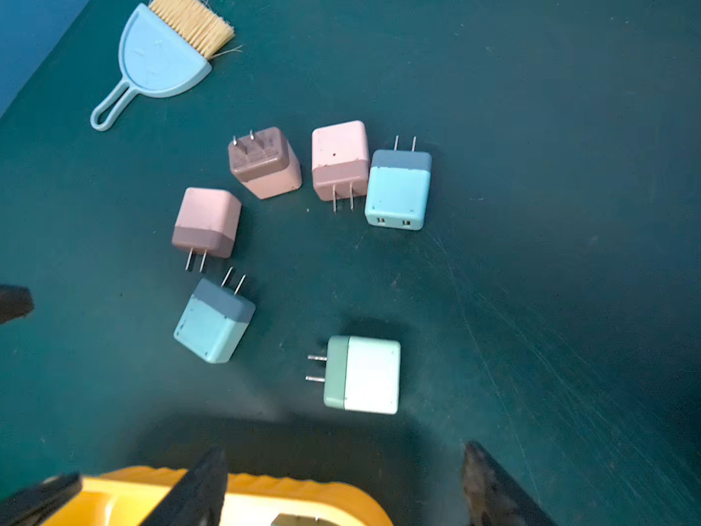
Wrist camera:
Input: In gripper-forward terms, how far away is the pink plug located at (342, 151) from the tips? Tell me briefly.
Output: The pink plug located at (342, 151): 18.8 cm.
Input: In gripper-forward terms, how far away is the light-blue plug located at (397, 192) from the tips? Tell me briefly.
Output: The light-blue plug located at (397, 192): 16.3 cm.
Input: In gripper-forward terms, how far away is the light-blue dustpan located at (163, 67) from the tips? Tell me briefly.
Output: The light-blue dustpan located at (163, 67): 31.2 cm.
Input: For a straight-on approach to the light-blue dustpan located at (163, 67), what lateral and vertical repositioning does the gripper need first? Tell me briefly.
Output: Roughly 17.1 cm left and 11.8 cm up.
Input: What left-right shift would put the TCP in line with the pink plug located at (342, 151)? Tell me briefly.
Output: Close to 0.2 cm right.
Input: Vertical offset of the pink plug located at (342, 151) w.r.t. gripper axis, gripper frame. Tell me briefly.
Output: Offset is 6.0 cm up.
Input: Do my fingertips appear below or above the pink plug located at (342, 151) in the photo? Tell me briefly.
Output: In the photo, the fingertips are below the pink plug located at (342, 151).
